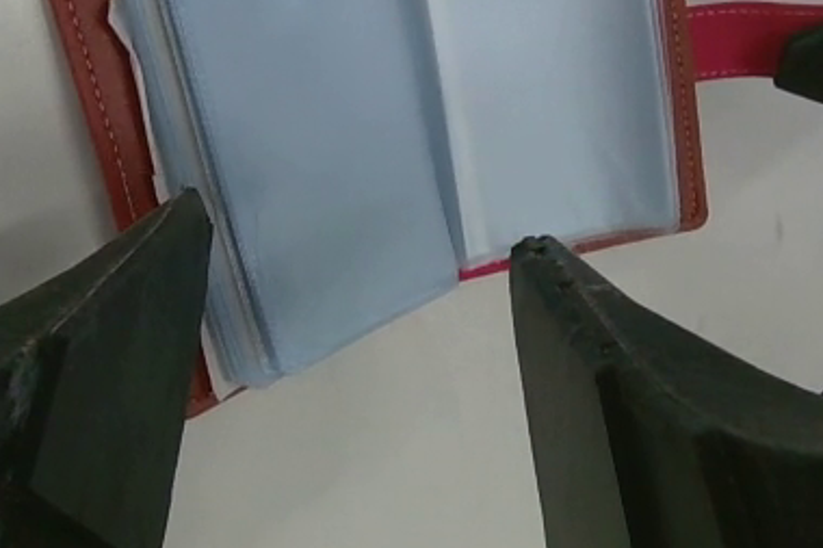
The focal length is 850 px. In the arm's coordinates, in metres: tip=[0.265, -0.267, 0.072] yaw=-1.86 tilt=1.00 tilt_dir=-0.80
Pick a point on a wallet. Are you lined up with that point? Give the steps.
Wallet: pixel (397, 85)
Going straight down, the gripper lands at: (243, 227)
Offset right in the picture ≈ 0.041 m
Offset up in the picture ≈ 0.031 m
Picture right, in the arm's axes = (cos(yaw), sin(yaw)) = (cos(-1.86), sin(-1.86)) = (-0.285, -0.958)
Picture up, in the arm's axes = (-sin(yaw), cos(yaw)) = (0.958, -0.285)
Move = offset right × picture right + offset up × picture up = 0.041 × (-0.285, -0.958) + 0.031 × (0.958, -0.285) = (0.018, -0.048) m
Target = tip + move = (0.265, -0.267) + (0.018, -0.048) = (0.283, -0.315) m
Distance to move = √(0.018² + (-0.048)²) = 0.051 m
Lined up (within 0.02 m)? 0.051 ≥ 0.02, so no
